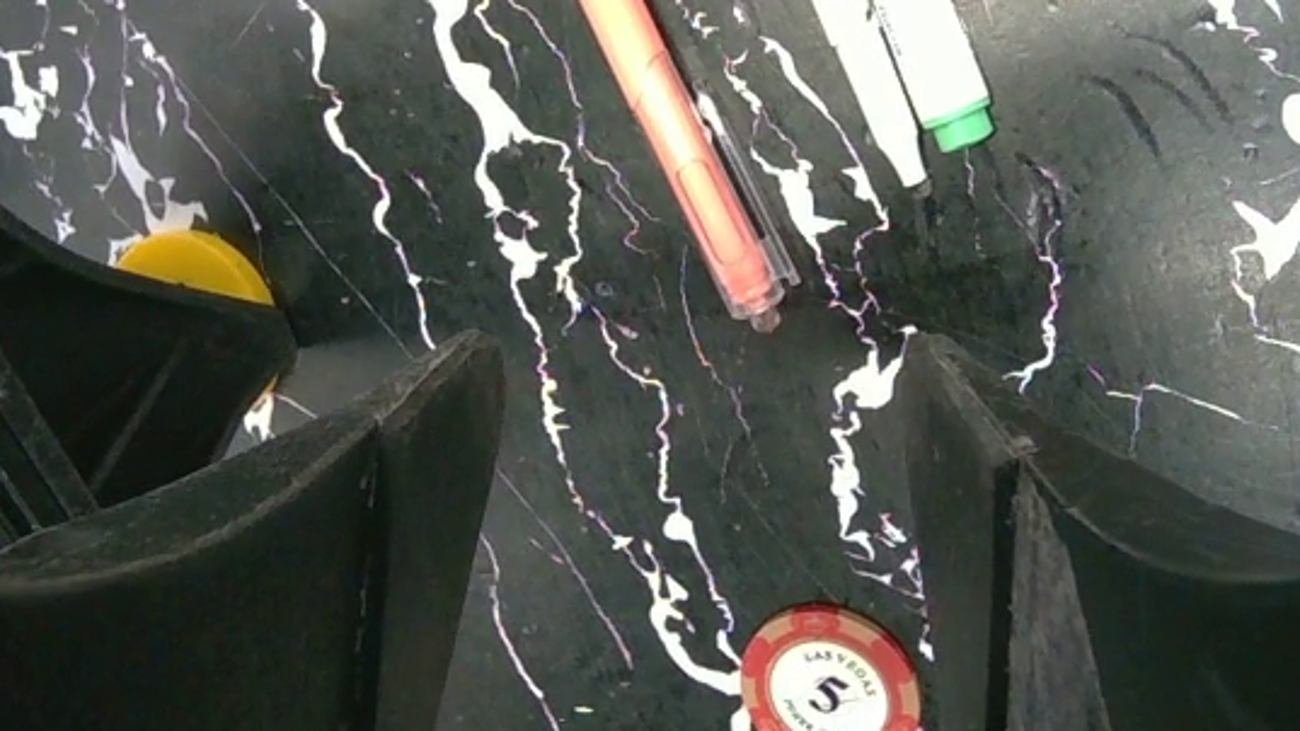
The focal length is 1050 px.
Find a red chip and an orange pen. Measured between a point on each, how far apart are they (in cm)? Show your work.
Red chip: pixel (831, 691), depth ≈ 22.7 cm
Orange pen: pixel (618, 6), depth ≈ 20.4 cm
Difference across the image ≈ 15.0 cm
Depth difference = 22.7 - 20.4 = 2.3 cm
Total distance = sqrt(difference across the image^2 + depth difference^2) = sqrt(15.0^2 + 2.3^2) = 15.2 cm
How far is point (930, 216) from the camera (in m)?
0.202
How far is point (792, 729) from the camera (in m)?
0.232
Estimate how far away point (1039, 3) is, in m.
0.189
